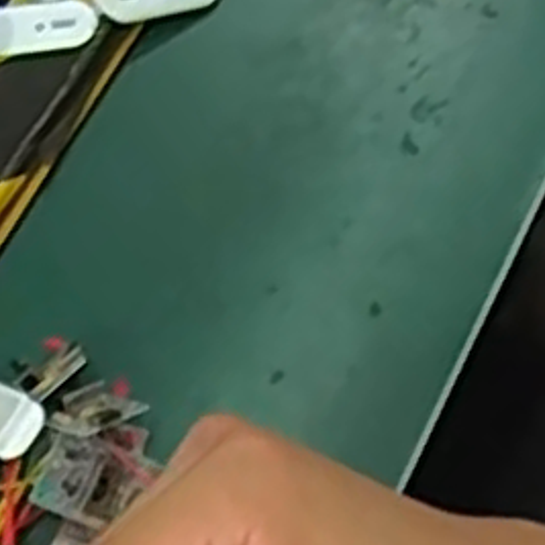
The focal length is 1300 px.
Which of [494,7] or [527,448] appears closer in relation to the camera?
[494,7]

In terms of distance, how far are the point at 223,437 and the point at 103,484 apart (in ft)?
0.34

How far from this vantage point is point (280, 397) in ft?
1.45

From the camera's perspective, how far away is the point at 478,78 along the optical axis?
48.3cm

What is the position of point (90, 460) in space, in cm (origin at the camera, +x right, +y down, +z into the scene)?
(-5.7, 5.9, 41.3)

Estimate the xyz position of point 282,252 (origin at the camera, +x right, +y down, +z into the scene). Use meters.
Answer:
(0.004, -0.007, 0.460)

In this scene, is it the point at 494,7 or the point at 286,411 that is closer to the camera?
the point at 286,411

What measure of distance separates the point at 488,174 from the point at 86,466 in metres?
0.18

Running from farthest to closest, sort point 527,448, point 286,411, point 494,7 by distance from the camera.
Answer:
point 527,448
point 494,7
point 286,411

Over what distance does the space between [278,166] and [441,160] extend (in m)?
0.06

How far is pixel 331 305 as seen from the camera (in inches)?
17.70

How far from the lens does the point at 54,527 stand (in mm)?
417

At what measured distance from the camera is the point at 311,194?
18.29 inches

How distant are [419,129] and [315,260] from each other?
2.51 inches

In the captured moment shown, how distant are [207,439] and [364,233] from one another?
0.517 feet

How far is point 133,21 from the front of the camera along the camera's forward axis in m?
0.48

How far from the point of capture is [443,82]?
1.574ft

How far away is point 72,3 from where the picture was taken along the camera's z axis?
475 millimetres

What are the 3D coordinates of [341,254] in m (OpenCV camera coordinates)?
(0.024, -0.007, 0.457)

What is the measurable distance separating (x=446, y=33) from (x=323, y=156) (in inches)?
2.77

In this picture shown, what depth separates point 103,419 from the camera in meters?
0.41

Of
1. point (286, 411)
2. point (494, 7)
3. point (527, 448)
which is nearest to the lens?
point (286, 411)
